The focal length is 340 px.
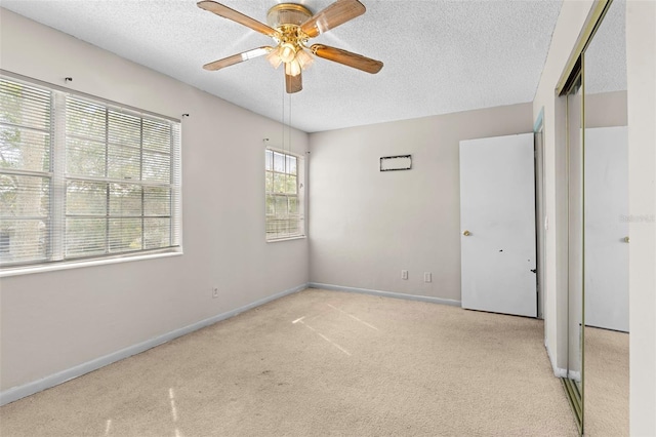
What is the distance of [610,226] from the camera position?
1350 millimetres

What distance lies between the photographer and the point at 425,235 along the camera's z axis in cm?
457

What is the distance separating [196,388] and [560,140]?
10.00 ft

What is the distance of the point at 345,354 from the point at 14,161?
2.78 meters

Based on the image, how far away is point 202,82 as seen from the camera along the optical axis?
131 inches

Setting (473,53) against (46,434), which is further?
(473,53)

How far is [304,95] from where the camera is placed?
12.1 ft

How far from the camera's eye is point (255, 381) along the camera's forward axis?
7.97 feet

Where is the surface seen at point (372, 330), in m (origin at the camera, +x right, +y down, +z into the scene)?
(0.46, 1.15, 3.46)

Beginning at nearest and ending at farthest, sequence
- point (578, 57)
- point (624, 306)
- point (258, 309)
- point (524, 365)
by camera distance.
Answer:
point (624, 306) → point (578, 57) → point (524, 365) → point (258, 309)

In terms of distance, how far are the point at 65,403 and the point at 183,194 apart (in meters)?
1.88

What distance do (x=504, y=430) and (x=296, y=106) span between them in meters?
3.60

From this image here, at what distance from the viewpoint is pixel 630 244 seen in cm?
106

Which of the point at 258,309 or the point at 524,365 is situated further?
the point at 258,309

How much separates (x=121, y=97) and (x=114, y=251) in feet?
4.21

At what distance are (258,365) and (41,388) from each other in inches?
57.1

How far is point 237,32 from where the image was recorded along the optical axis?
2.40 meters

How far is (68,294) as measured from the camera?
8.05 ft

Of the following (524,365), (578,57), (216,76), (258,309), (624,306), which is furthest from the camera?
(258,309)

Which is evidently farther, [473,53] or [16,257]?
[473,53]

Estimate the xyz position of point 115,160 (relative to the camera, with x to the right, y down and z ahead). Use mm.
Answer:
(-1767, -481, 2799)

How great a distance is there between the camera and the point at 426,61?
2865 mm

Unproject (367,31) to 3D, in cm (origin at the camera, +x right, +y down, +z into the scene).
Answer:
(28, -132, 238)
